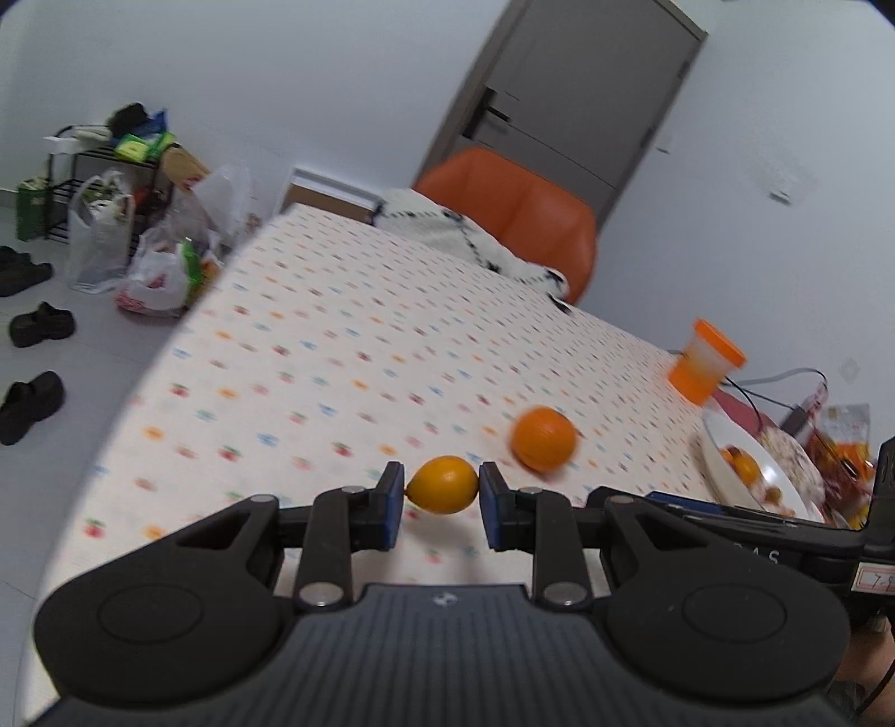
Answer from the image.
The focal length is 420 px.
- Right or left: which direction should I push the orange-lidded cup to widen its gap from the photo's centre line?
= right
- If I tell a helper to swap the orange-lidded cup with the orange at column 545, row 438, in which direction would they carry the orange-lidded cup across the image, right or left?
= left
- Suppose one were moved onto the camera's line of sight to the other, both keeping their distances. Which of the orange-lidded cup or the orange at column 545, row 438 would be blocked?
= the orange-lidded cup
